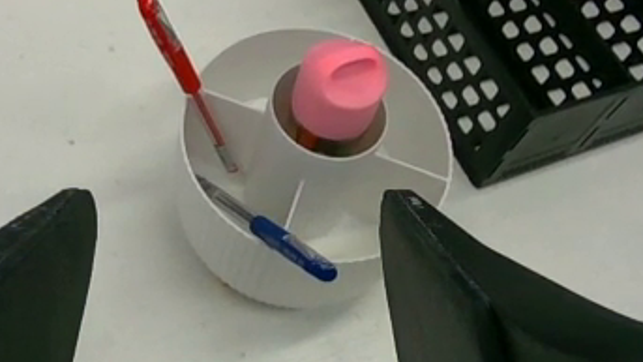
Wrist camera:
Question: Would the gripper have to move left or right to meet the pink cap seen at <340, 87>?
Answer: Right

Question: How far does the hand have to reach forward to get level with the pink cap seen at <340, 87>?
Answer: ~0.144 m

